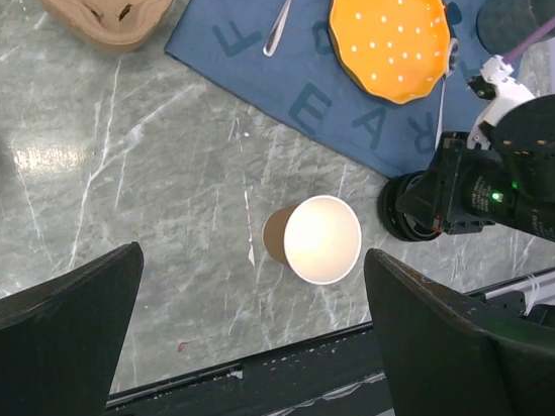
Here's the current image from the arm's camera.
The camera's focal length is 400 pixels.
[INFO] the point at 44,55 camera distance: 37 centimeters.
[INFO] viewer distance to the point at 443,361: 8 centimeters.
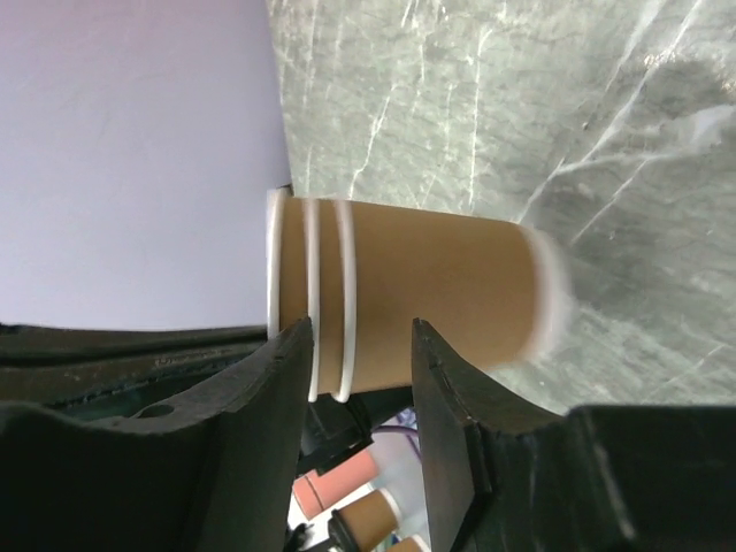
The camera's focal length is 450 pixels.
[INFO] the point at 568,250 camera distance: 23 centimeters.
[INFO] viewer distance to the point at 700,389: 20 centimeters.
